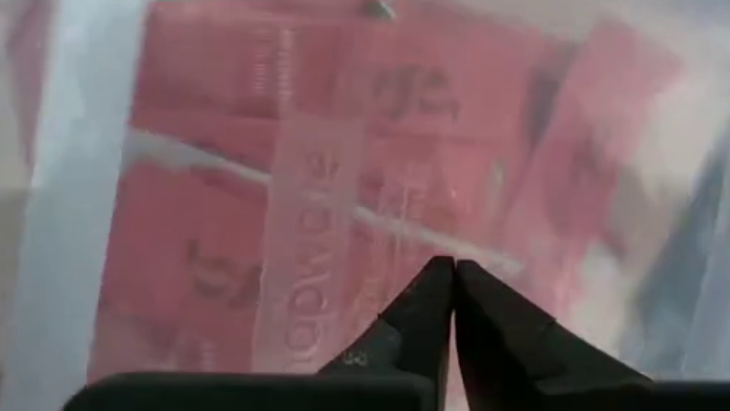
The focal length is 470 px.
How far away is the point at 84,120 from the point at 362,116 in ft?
0.231

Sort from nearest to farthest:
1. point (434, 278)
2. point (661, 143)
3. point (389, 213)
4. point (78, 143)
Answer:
point (434, 278) → point (78, 143) → point (389, 213) → point (661, 143)

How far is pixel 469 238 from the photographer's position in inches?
5.89

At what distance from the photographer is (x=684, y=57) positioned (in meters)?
0.169

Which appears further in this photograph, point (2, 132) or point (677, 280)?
point (677, 280)

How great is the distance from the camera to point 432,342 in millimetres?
66

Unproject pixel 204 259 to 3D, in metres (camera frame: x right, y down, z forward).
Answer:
(-0.043, 0.015, 0.130)

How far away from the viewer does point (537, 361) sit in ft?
0.195

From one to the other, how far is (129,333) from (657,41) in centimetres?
19.8

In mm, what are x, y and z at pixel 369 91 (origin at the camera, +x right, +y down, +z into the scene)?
(1, -34, 138)

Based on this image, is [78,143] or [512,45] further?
[512,45]

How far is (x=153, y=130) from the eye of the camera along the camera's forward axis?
12.4 cm

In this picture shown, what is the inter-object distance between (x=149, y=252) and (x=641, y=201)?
0.552 feet

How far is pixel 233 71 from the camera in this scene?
127 mm

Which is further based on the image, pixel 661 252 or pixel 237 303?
pixel 661 252

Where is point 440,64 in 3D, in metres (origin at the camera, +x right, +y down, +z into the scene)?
(0.023, -0.044, 0.143)

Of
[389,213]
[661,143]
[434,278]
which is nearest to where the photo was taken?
[434,278]

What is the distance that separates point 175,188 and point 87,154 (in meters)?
0.021

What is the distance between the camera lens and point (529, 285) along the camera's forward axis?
6.25 inches

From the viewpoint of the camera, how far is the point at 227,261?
13.1 cm

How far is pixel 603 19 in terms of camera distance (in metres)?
0.157

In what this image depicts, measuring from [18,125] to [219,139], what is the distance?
46 mm

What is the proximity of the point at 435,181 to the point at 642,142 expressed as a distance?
8.7 cm
